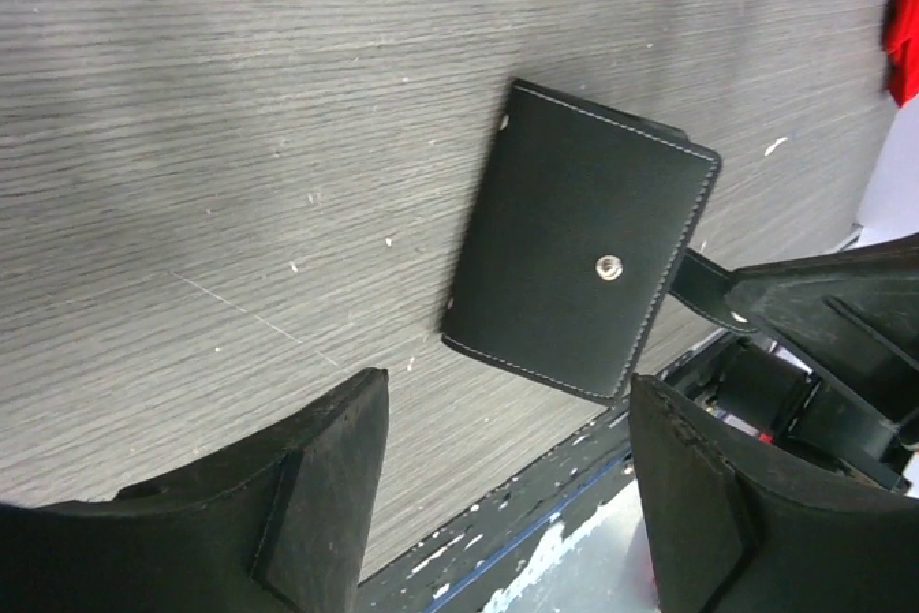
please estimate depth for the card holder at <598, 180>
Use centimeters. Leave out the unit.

21.2

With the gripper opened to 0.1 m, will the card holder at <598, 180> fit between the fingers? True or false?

true

